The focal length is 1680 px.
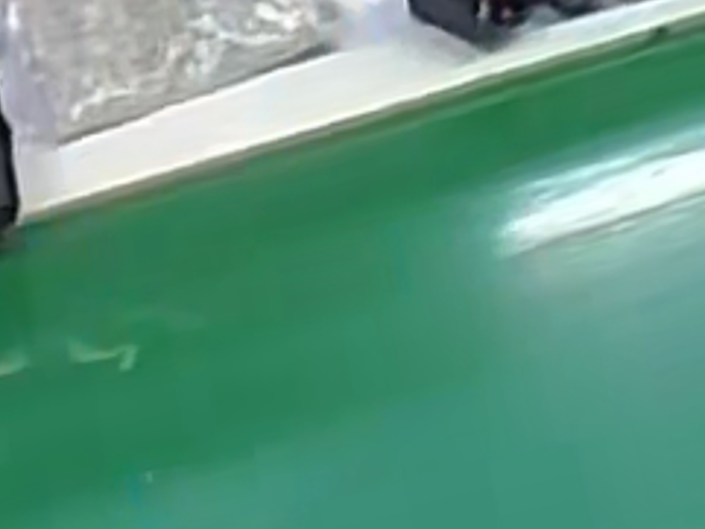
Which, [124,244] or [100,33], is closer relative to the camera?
[124,244]

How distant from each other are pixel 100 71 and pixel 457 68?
0.172m

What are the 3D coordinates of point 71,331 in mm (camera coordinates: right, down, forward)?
(-119, 29, 714)

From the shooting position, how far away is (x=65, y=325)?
715 millimetres

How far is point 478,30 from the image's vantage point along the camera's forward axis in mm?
839

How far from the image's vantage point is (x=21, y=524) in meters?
0.706

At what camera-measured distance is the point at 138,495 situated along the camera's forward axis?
715mm

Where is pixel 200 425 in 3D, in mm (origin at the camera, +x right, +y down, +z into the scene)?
(-65, 69, 718)

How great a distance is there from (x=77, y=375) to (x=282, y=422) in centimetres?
8.9

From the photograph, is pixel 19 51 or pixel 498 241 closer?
pixel 498 241

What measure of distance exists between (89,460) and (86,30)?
222 millimetres

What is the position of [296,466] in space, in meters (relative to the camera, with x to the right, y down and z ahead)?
(-0.024, 0.087, 0.723)

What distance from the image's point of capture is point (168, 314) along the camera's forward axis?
71.8cm

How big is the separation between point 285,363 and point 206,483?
6.1 cm

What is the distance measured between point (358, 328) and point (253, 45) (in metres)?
0.171

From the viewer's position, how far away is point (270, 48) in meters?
0.818

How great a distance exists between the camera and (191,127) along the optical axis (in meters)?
0.776

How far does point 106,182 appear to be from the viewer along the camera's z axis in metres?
0.744

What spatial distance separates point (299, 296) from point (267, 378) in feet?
0.124

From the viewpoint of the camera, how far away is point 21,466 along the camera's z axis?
707 millimetres

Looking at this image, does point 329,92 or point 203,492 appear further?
point 329,92
